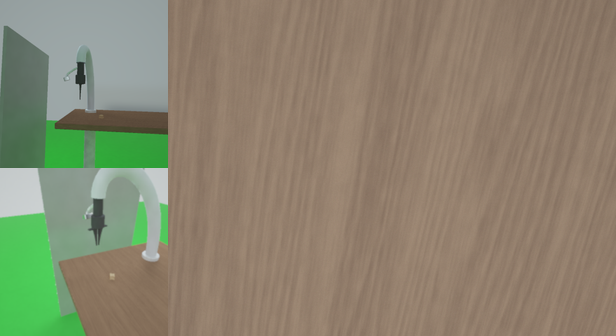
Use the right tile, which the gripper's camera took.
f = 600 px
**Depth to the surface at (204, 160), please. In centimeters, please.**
22.9 centimeters

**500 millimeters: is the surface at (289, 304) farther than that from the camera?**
no

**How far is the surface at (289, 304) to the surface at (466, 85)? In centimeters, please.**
11.6 centimeters

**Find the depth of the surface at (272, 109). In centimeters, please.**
22.6 centimeters

